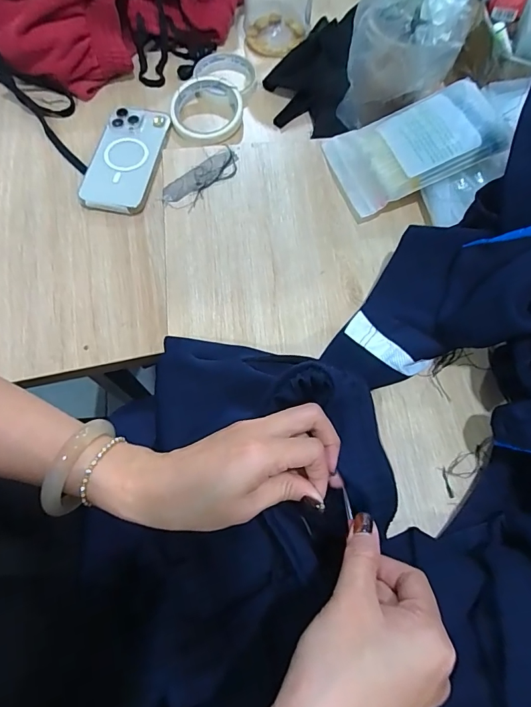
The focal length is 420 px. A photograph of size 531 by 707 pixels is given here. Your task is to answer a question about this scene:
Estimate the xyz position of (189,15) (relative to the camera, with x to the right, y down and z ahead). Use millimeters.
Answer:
(-108, -480, 592)

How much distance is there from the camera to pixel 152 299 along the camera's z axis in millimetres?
463

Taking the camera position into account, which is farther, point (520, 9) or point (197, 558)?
point (520, 9)

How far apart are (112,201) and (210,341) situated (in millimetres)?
238

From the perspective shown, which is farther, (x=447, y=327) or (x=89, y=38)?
(x=89, y=38)

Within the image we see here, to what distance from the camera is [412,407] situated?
388mm

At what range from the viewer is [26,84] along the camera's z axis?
0.564 meters

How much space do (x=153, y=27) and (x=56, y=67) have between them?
151mm

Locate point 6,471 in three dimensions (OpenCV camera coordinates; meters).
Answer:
(-0.175, 0.080, 0.282)

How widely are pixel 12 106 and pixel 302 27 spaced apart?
423 mm

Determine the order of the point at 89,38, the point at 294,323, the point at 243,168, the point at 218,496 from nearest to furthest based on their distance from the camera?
the point at 218,496, the point at 294,323, the point at 243,168, the point at 89,38

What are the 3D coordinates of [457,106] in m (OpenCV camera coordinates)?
(0.204, -0.263, 0.443)

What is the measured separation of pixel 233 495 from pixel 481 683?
0.202 m

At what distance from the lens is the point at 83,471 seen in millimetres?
269

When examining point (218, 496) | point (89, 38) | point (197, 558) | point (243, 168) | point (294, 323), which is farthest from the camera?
point (89, 38)

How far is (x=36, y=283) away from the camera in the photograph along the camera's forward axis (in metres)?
0.474

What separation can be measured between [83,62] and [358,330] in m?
0.503

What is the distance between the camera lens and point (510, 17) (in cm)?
49.4

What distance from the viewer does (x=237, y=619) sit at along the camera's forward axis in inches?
12.29

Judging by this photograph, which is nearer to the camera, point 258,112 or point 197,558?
point 197,558

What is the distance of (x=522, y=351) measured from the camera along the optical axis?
33.4cm

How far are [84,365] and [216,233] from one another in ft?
0.645

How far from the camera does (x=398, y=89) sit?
0.462 m
